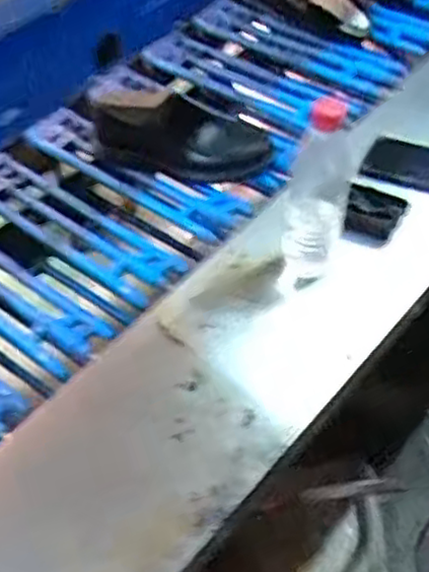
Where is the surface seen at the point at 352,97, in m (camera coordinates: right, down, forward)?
(0.234, -0.323, 1.279)

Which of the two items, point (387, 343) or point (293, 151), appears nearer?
point (387, 343)

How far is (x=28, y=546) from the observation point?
2.087 ft

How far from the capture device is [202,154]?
1004mm

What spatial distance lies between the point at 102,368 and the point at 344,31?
2.662ft

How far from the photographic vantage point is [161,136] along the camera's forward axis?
98.3 cm

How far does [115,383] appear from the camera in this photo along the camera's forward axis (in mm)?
757

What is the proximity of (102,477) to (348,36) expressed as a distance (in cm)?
93.0

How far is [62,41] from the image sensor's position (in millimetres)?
509

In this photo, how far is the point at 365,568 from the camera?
1.247 metres

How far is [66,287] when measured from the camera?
1246mm

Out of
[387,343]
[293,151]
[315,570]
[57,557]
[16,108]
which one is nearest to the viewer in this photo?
[16,108]

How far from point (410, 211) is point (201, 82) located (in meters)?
0.543

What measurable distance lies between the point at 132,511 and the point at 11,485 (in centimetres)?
12.2

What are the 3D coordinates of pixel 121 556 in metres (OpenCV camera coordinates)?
(-0.086, 0.248, 0.636)

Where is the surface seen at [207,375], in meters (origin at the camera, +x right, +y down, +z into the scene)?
(-0.008, 0.097, 0.767)

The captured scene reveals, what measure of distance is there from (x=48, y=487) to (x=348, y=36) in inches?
37.92

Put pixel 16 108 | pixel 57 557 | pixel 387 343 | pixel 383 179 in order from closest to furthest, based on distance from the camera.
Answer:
pixel 16 108 → pixel 57 557 → pixel 387 343 → pixel 383 179

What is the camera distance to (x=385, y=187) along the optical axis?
94.1cm

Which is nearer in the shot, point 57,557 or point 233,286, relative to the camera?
point 57,557

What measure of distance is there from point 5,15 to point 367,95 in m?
0.937

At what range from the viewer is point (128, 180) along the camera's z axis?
1.057 metres

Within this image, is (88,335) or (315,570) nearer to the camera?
(88,335)
